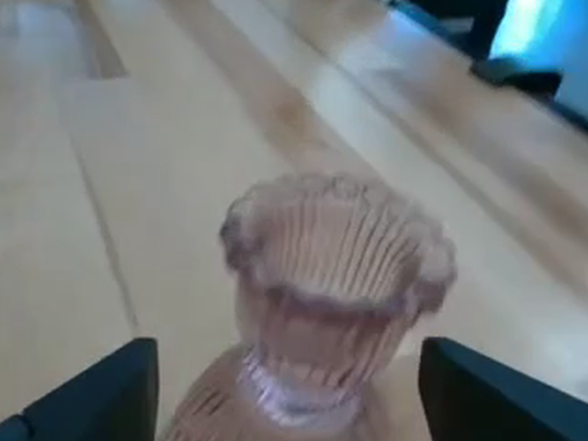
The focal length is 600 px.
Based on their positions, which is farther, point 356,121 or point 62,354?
point 356,121

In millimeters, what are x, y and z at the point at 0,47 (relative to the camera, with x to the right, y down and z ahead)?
(-182, -107, 365)

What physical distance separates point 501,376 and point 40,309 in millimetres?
163

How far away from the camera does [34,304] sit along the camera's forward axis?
0.202 m

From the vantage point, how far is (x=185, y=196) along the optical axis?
26.7 cm

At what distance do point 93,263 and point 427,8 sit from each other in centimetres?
54.9

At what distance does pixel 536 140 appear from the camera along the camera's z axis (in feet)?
1.169

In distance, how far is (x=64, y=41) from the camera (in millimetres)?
382

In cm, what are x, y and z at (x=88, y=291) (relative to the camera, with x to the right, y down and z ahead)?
(-7.5, 2.6, 21.1)

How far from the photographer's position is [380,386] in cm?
19.7

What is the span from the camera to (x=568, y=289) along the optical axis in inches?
9.95

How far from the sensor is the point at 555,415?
76 millimetres

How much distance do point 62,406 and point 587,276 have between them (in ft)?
0.793

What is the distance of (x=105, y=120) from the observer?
31.0 cm

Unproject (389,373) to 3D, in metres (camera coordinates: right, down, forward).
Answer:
(0.032, 0.051, 0.203)

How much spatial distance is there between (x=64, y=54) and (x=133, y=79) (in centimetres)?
5.4

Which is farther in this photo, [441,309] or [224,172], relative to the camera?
[224,172]

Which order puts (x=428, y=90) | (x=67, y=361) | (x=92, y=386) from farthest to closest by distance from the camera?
(x=428, y=90) → (x=67, y=361) → (x=92, y=386)

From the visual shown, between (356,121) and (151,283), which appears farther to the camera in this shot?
(356,121)

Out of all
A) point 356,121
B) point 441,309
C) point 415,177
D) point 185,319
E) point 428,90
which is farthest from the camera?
point 428,90

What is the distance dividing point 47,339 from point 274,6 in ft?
1.193

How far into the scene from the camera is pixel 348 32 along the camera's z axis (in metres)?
0.458

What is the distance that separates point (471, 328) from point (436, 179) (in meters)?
0.101
